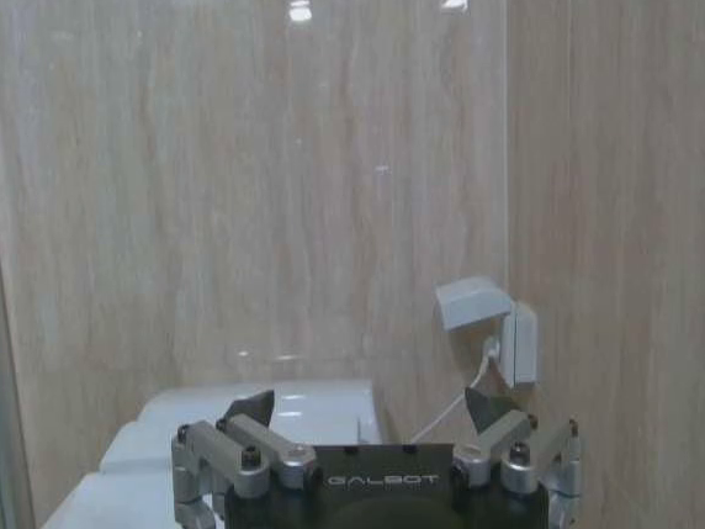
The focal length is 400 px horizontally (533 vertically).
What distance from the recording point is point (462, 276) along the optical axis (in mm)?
777

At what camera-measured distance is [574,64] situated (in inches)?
20.42

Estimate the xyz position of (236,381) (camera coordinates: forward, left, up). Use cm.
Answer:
(82.8, 24.2, -18.3)

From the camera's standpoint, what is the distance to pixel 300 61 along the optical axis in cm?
77.4

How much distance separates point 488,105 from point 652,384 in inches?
19.29

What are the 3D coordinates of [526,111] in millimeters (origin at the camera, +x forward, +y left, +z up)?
(673, -292, 192)

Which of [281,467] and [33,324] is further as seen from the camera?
[33,324]

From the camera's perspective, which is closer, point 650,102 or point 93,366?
point 650,102

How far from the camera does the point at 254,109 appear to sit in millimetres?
785

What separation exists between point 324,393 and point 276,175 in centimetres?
33.3

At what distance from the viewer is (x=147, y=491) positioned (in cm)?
51.3

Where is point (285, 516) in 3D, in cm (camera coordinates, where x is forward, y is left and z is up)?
(12.1, 2.1, -5.8)

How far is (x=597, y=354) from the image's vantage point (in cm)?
47.6

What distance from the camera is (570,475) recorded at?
15.7 centimetres

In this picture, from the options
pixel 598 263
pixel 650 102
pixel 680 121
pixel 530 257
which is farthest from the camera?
pixel 530 257

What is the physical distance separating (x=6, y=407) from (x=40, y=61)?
0.554 meters

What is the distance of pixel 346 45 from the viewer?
76.7 centimetres

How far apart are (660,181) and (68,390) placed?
105.6 cm

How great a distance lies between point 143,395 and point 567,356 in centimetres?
80.7

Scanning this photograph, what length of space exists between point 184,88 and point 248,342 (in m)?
0.398

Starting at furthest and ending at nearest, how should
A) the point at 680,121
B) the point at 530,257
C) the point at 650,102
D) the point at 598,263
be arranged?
1. the point at 530,257
2. the point at 598,263
3. the point at 650,102
4. the point at 680,121

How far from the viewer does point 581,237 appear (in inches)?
19.89

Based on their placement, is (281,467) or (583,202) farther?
(583,202)
